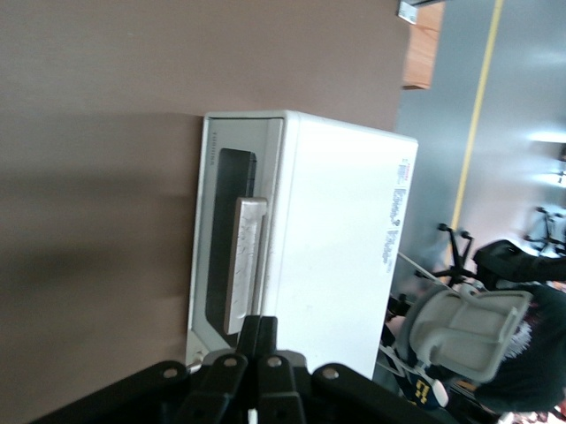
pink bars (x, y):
not in frame
distance camera to the surface at (271, 354):
11.3 cm
camera-to-oven door @ (233, 182) distance:
37.7 cm
